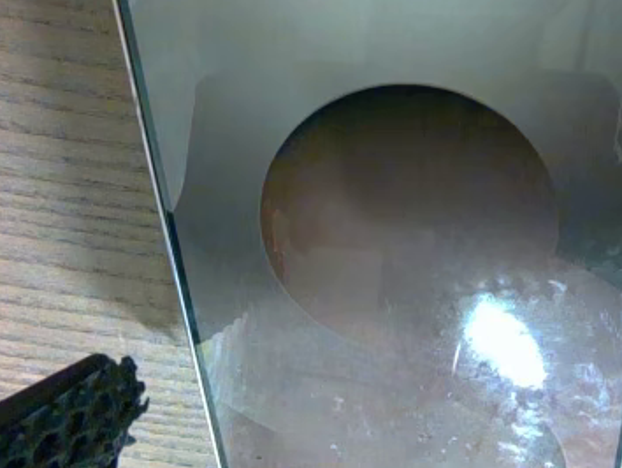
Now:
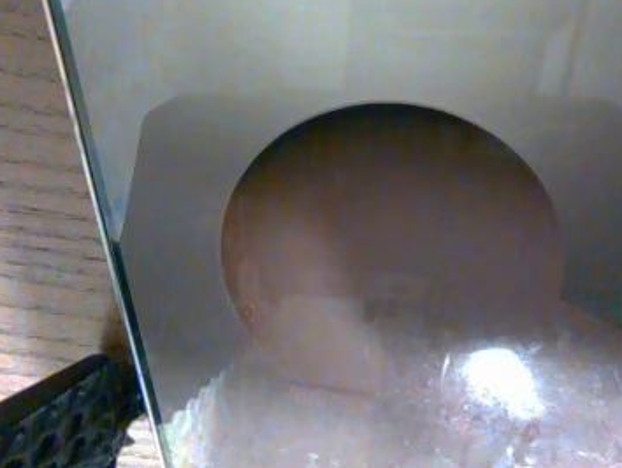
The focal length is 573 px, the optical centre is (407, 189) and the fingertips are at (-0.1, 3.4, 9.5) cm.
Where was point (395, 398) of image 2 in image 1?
[412, 346]
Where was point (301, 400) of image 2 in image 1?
[327, 346]
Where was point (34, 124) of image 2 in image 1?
[98, 107]
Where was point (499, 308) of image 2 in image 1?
[503, 264]
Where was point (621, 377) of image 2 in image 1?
[611, 326]
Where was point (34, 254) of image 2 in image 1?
[94, 222]
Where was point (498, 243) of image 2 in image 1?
[501, 209]
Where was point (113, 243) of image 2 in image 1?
[168, 214]
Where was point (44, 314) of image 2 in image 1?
[102, 275]
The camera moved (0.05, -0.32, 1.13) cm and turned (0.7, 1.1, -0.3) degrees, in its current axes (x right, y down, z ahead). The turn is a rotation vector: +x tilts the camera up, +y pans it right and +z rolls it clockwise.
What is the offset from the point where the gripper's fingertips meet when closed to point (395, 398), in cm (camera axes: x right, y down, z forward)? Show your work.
Same point in image 1: (412, 346)
Lens distortion: small
Without the rotation = (412, 346) rotated by (-0.7, -1.1, 0.3) degrees = (400, 354)
Disparity in y = 354 − 398 = -44 px
Pixels from centre = 354 − 189 = 165 px
Depth = (focal length × move down − pixels from centre × move ahead) ÷ disparity = (573 × (-0.32) − 165 × 1.13) ÷ (-44) = (-183.36 − 186.45) ÷ (-44) = -369.81 ÷ (-44) = 8.4 cm
Right of the camera = (x − centre x) × depth ÷ focal length = (395 − 407) × 8.4 ÷ 573 = -0.2 cm
Down from the camera = (y − centre y) × depth ÷ focal length = (398 − 189) × 8.4 ÷ 573 = 3.1 cm
Offset = (right, down, depth) − fingertips = (-0.2, 3.1, 8.4) − (-0.1, 3.4, 9.5) = (-0.1, -0.3, -1.1) cm
Between the fingers? yes
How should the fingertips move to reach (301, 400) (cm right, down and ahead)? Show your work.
Same point in image 1: (327, 346)
Lens distortion: small
Without the rotation = (327, 346) rotated by (-0.7, -1.1, 0.3) degrees = (315, 354)
Disparity in y = 354 − 400 = -46 px
Pixels from centre = 354 − 189 = 165 px
Depth = (focal length × move down − pixels from centre × move ahead) ÷ disparity = (573 × (-0.32) − 165 × 1.13) ÷ (-46) = (-183.36 − 186.45) ÷ (-46) = -369.81 ÷ (-46) = 8.0 cm
Right of the camera = (x − centre x) × depth ÷ focal length = (301 − 407) × 8.0 ÷ 573 = -1.5 cm
Down from the camera = (y − centre y) × depth ÷ focal length = (400 − 189) × 8.0 ÷ 573 = 2.9 cm
Offset = (right, down, depth) − fingertips = (-1.5, 2.9, 8.0) − (-0.1, 3.4, 9.5) = (-1.4, -0.5, -1.5) cm
Between the fingers? maybe
